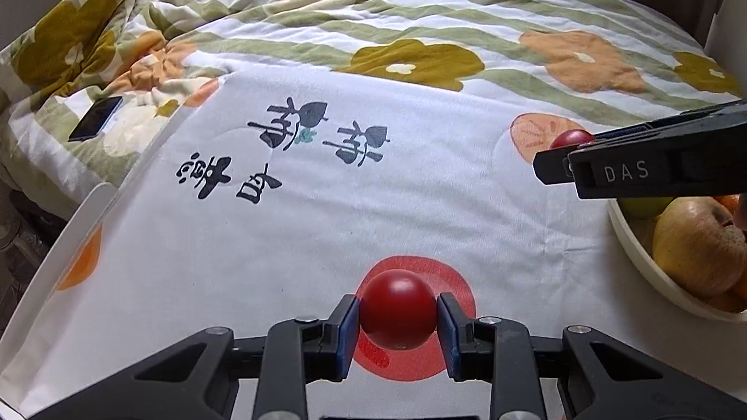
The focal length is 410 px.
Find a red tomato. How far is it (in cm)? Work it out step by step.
Pixel: (398, 305)
Endpoints: (398, 269), (398, 350)
Apparent size = 350 - 269 = 81 px
Real size: about 2.9 cm
Distance = focal length * real size / apparent size = 410 * 2.9 / 81 = 14.7 cm
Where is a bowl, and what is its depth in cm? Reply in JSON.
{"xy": [636, 253], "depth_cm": 23.6}
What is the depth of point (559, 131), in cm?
35.3
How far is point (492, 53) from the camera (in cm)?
76.1
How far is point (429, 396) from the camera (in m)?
0.21
